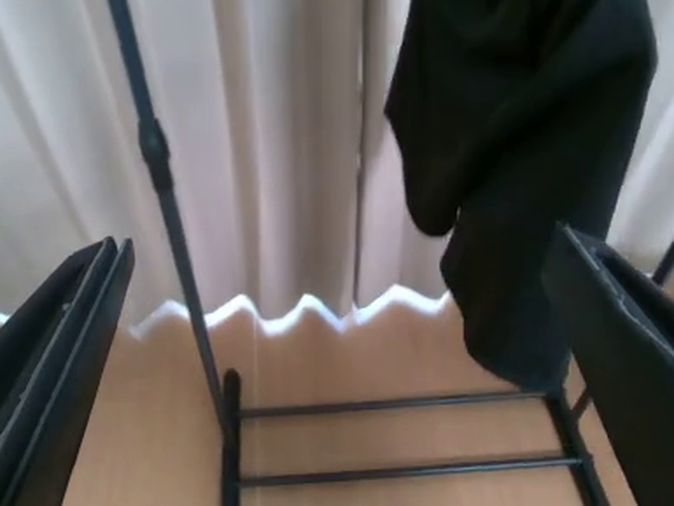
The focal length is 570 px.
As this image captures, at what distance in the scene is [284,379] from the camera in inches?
56.43

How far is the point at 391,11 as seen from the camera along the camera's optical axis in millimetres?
997

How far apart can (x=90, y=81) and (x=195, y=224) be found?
1.256 feet

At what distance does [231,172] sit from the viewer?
121.7 cm

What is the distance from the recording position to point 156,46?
995 millimetres

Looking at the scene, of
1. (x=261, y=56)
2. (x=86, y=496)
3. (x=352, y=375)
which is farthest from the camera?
(x=352, y=375)

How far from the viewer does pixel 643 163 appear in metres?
1.344

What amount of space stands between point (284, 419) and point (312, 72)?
30.98 inches

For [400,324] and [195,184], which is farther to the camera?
[400,324]

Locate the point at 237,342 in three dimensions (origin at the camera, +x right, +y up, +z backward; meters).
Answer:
(-0.269, -0.240, -1.512)

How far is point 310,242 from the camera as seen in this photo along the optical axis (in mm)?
1391

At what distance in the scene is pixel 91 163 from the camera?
1.175m

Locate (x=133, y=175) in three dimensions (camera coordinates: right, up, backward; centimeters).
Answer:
(-43.8, 16.5, -121.2)

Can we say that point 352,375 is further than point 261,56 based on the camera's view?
Yes

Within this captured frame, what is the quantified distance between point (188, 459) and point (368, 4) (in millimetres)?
1019

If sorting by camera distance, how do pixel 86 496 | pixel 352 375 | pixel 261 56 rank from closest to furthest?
1. pixel 261 56
2. pixel 86 496
3. pixel 352 375

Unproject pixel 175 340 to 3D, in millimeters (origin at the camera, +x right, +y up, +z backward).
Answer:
(-437, -237, -1515)

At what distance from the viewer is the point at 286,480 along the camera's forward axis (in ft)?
4.045

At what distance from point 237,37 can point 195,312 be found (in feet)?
1.582

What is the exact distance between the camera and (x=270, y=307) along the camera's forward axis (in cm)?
149.6

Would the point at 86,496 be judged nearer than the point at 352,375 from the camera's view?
Yes

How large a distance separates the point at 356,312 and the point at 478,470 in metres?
0.512

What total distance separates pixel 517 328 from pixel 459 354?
0.857m
